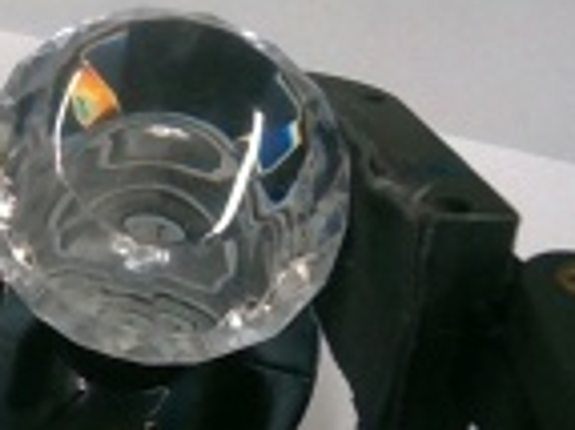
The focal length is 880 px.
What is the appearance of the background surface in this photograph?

The background is a plain, pale surface in shades of white and light grey.

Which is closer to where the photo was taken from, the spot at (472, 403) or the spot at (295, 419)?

the spot at (472, 403)

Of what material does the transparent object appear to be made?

Clear glass, crystal or acrylic

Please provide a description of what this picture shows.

The picture shows a close-up of a clear, faceted, rounded object on a glossy dark base, beside a black angular block, against a pale background.

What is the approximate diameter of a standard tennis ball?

A standard tennis ball is approximately 6.7 centimetres in diameter.

